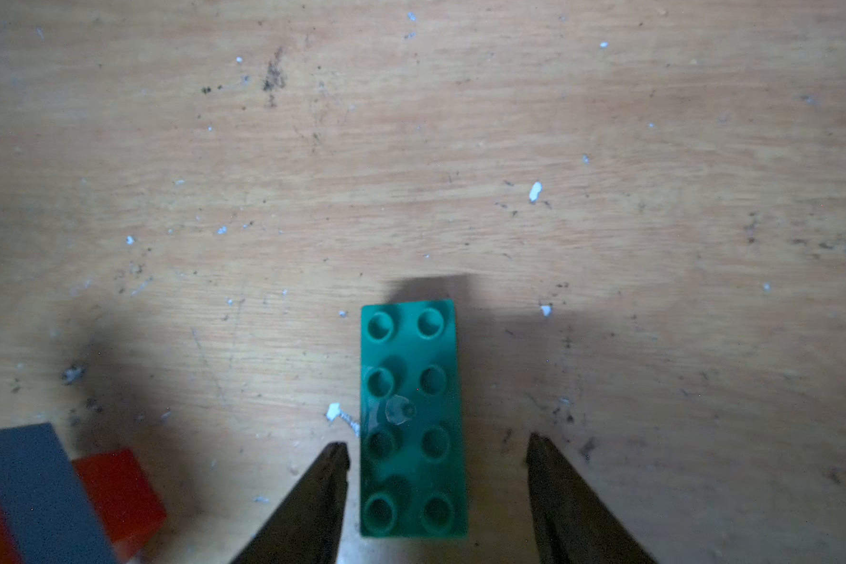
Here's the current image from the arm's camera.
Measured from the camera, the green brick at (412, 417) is 9 centimetres away.
